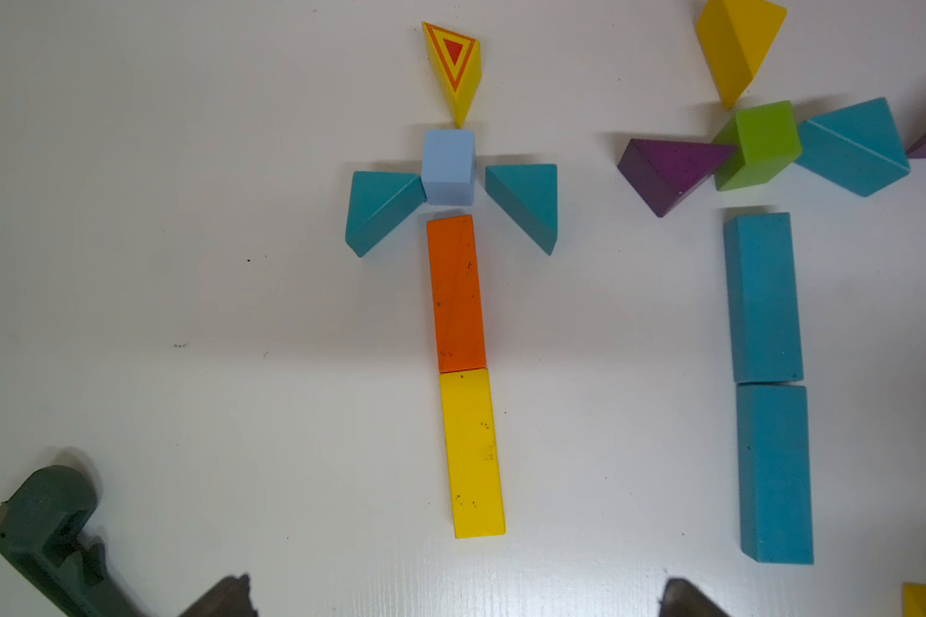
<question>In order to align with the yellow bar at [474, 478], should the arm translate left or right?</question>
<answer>Right</answer>
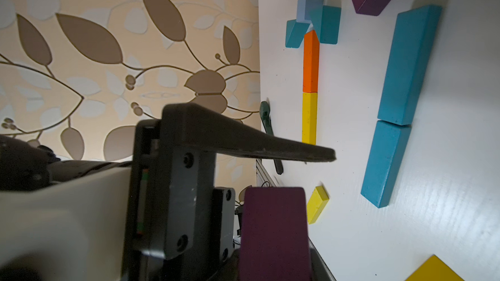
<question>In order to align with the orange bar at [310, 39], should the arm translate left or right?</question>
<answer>Right</answer>
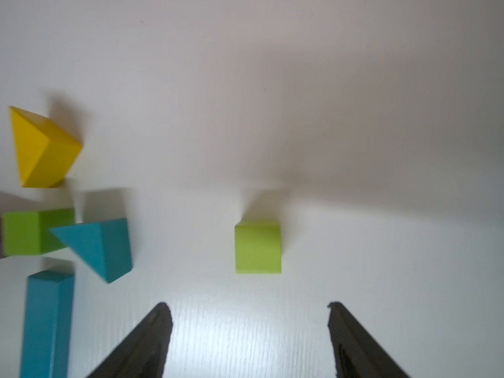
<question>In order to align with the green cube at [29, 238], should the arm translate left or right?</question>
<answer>Left</answer>
